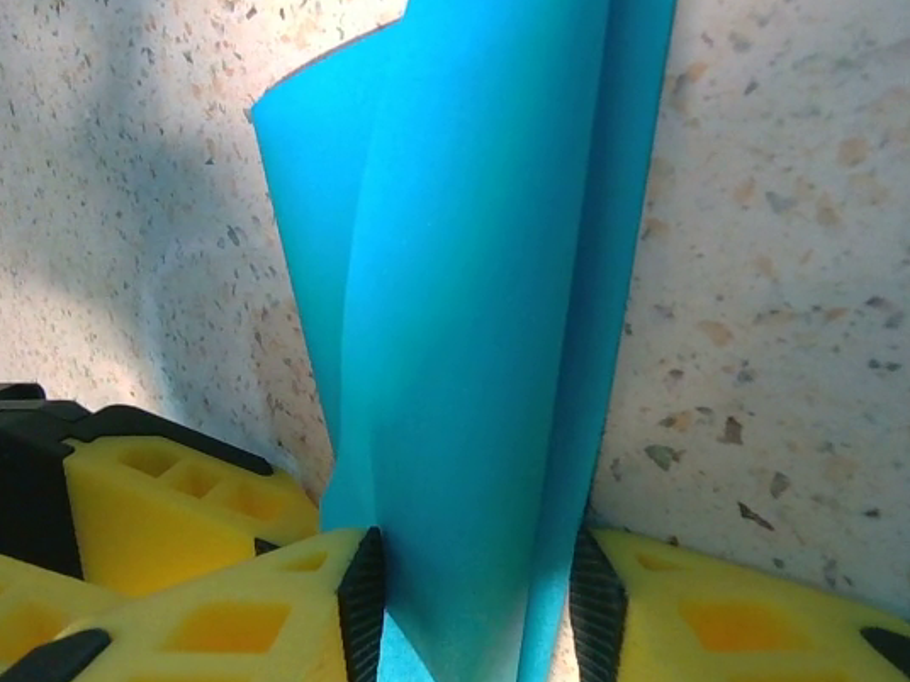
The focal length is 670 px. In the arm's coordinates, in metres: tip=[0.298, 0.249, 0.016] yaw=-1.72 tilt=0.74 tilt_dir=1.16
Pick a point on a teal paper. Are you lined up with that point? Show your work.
Teal paper: pixel (455, 162)
Spot straight below the gripper: (480, 560)
Offset right in the picture ~ -0.001 m
Offset up in the picture ~ 0.055 m
Picture right, in the arm's axes = (cos(yaw), sin(yaw)) = (cos(-1.72), sin(-1.72)) = (-0.149, -0.989)
Picture up, in the arm's axes = (-sin(yaw), cos(yaw)) = (0.989, -0.149)
Move = offset right * picture right + offset up * picture up = -0.001 * (-0.149, -0.989) + 0.055 * (0.989, -0.149) = (0.055, -0.007) m
New position = tip + move = (0.298, 0.249) + (0.055, -0.007) = (0.353, 0.242) m
Distance to move = sqrt(0.055**2 + (-0.007)**2) = 0.055 m
Lined up (within 0.02 m)? 0.055 >= 0.02, so no
